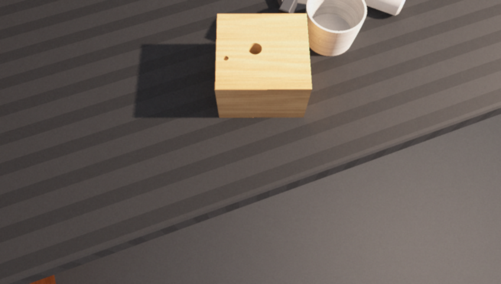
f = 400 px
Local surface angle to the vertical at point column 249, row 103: 0°
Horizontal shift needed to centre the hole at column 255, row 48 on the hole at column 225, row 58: 2.6 centimetres
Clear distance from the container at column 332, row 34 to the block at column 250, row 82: 0.7 centimetres
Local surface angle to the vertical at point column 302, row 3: 90°
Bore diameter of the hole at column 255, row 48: 1.2 centimetres
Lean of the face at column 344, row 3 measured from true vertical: 5°
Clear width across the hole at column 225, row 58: 0.5 centimetres
